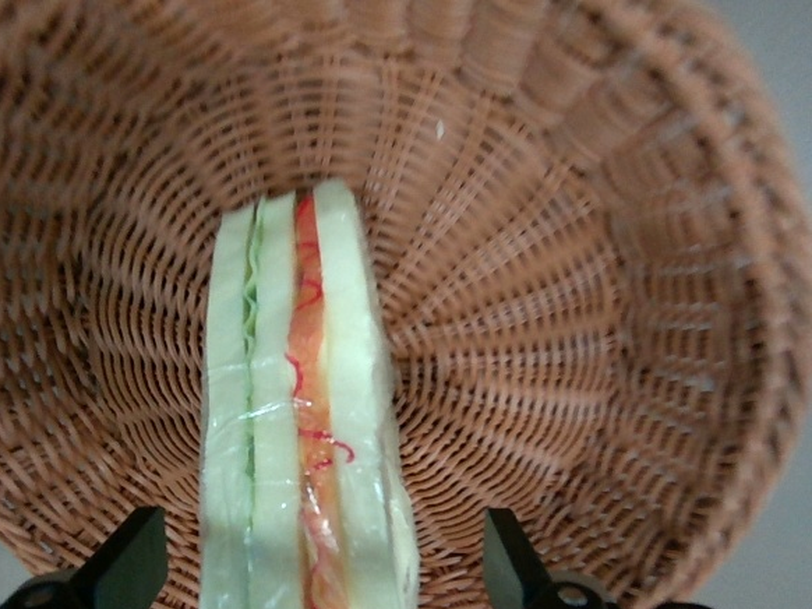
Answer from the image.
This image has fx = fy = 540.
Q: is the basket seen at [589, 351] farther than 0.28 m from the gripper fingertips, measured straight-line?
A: no
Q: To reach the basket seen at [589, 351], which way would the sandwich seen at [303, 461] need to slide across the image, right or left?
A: right
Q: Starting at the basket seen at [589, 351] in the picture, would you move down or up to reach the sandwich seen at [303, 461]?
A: down
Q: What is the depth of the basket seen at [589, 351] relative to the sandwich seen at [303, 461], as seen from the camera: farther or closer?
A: farther
